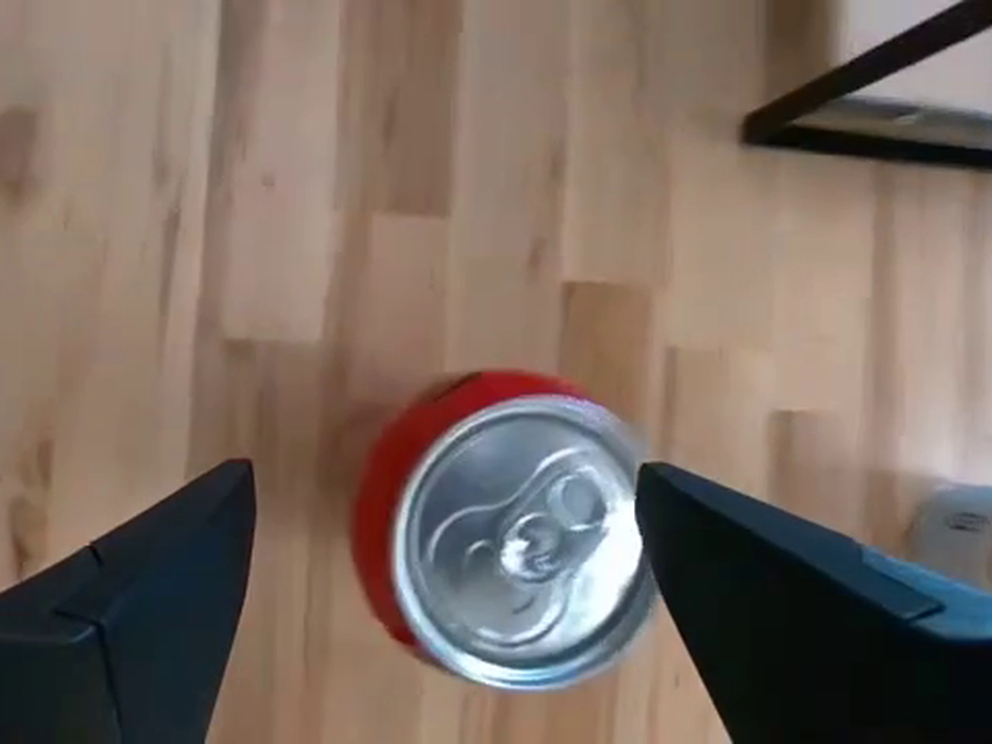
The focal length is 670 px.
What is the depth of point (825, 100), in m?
0.22
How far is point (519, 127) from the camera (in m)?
0.25
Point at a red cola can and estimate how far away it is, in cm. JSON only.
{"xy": [511, 534], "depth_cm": 12.2}
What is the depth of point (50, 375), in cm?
22.6
